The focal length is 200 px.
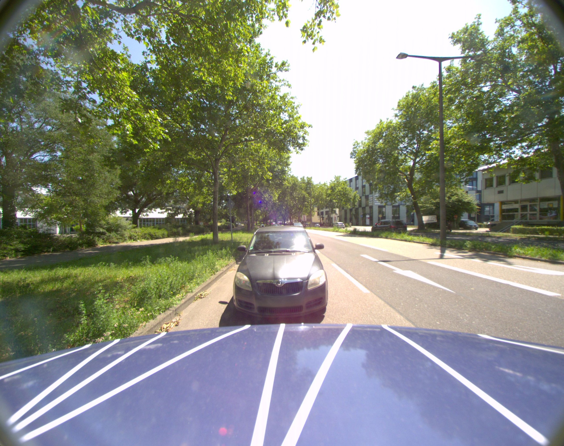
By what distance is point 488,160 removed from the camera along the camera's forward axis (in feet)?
53.0

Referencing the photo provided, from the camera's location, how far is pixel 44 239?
1070cm

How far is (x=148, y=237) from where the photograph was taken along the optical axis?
59.7 feet

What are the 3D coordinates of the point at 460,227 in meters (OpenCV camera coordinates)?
(30.88, 0.31, 34.51)

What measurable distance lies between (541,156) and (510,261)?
1349cm

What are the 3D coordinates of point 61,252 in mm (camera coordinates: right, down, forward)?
(-12075, 1482, 10770)

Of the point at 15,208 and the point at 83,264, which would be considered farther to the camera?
the point at 15,208

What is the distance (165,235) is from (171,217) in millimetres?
21060

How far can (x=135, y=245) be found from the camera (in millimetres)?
14763

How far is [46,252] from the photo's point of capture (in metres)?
10.1

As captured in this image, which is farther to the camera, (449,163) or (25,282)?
(449,163)

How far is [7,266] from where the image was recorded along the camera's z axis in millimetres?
7785

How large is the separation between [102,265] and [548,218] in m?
37.2

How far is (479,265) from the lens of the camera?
694 centimetres

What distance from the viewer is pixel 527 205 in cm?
2391

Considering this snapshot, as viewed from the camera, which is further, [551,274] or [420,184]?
[420,184]

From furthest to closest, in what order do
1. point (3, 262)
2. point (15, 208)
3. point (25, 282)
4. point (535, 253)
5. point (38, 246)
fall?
point (15, 208) > point (38, 246) > point (3, 262) > point (535, 253) > point (25, 282)

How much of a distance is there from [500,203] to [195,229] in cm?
4175

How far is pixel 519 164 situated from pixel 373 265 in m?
17.7

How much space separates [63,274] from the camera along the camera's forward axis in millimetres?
5939

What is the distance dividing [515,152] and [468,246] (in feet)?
44.5

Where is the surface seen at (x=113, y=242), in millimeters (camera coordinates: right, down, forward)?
(-12233, 1266, 14251)

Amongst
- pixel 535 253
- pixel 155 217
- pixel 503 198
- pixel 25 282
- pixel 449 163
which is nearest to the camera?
pixel 25 282
